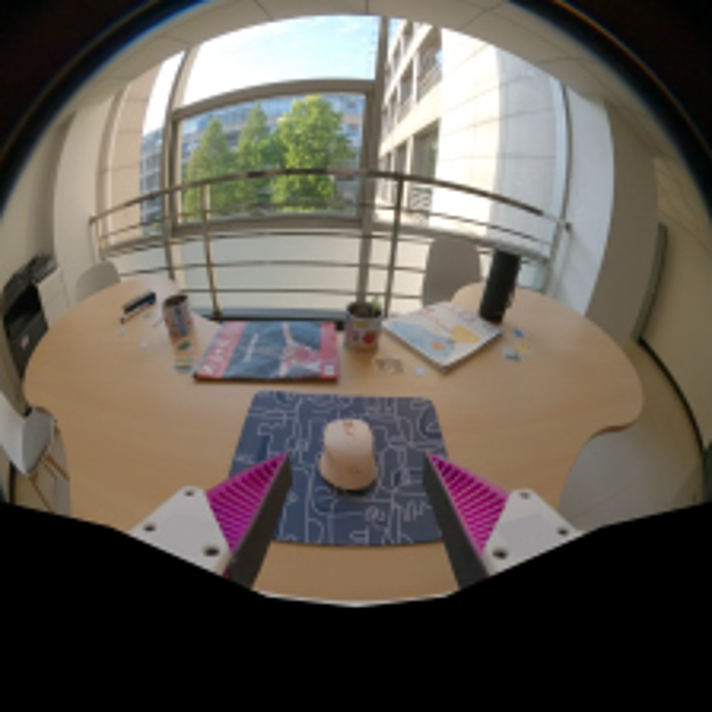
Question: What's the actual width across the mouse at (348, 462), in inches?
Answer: roughly 2.3 in

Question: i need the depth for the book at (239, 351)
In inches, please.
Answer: roughly 21.1 in

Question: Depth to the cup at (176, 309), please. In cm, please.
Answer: roughly 53.2 cm

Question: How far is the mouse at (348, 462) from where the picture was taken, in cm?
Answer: roughly 31.7 cm

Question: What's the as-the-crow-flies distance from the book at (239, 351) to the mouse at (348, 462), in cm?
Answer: roughly 34.6 cm

